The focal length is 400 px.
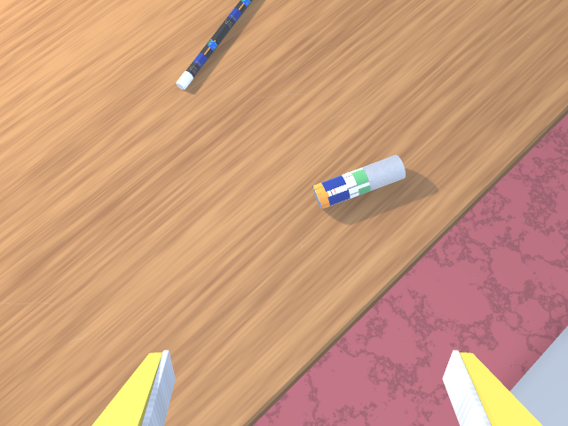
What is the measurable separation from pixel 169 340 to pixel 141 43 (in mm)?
288

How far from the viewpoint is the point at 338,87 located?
1.110 ft

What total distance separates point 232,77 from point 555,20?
276 millimetres

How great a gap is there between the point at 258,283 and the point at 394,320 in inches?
25.60

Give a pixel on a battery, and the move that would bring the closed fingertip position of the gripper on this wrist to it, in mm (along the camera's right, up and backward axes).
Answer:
[359, 181], offset (45, 70, -155)

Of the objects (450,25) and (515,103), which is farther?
(450,25)

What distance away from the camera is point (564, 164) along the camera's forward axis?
0.935 metres

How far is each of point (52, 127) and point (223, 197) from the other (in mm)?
185

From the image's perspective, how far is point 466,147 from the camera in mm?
300

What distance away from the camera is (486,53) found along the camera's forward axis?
13.01 inches

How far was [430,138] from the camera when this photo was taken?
30.7cm

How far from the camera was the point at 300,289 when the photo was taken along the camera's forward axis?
0.904 ft

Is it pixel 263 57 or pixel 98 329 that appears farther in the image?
pixel 263 57

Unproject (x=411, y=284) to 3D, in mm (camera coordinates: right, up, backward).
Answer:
(279, -157, -877)

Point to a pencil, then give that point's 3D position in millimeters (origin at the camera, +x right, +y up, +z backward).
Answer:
(212,44), at (-66, 155, -368)

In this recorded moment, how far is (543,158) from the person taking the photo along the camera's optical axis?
3.109ft

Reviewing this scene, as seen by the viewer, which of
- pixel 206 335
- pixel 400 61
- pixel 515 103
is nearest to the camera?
pixel 206 335

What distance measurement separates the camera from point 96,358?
0.909 ft

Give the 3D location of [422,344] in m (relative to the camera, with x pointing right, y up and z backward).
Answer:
(0.287, -0.272, -0.826)
